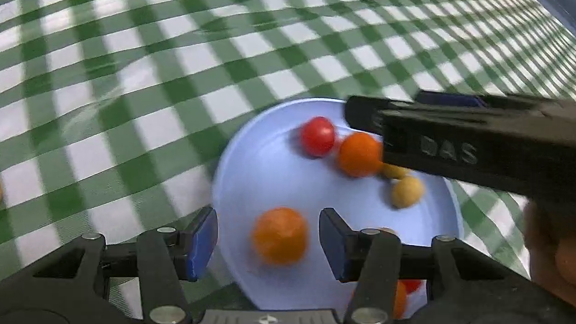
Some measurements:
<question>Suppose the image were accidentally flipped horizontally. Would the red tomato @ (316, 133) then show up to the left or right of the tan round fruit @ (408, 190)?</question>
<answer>right</answer>
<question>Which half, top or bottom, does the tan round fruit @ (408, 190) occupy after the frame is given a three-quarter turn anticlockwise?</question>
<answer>bottom</answer>
